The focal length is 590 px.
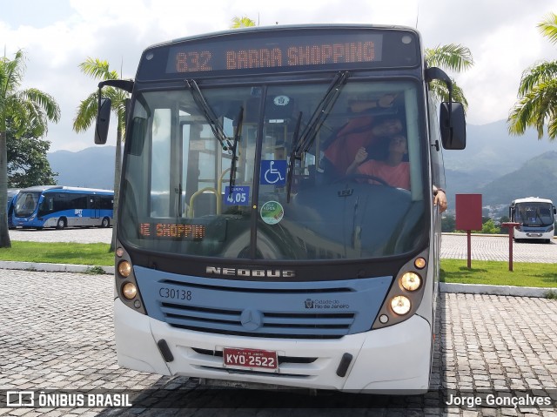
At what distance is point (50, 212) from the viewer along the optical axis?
39406mm

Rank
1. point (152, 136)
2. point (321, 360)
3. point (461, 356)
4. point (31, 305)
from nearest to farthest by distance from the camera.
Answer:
point (321, 360) < point (152, 136) < point (461, 356) < point (31, 305)

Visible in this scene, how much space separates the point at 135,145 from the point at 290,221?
150cm

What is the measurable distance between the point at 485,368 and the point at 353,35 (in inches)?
137

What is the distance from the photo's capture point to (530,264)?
1673 centimetres

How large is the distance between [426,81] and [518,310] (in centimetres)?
579

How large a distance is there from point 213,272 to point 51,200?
125 ft

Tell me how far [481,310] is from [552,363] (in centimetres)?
324

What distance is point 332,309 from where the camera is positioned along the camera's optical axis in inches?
156

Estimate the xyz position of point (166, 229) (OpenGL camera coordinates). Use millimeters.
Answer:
(-858, -160, -4547)

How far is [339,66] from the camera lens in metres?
4.47

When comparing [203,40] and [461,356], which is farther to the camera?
[461,356]

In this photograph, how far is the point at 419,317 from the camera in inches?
158

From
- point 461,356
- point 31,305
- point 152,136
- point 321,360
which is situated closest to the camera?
point 321,360

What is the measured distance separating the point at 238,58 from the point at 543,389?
3818 mm

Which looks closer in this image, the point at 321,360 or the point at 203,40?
the point at 321,360

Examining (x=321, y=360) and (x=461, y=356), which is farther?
(x=461, y=356)

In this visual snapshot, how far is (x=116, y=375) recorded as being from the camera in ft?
17.8

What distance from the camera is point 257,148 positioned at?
4.34m

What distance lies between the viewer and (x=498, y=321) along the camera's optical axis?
827 centimetres

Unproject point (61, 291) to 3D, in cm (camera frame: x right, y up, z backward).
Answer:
(-393, -150, -1073)

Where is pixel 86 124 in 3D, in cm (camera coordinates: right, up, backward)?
(-679, 299, -2095)

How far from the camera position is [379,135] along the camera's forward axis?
14.1 feet
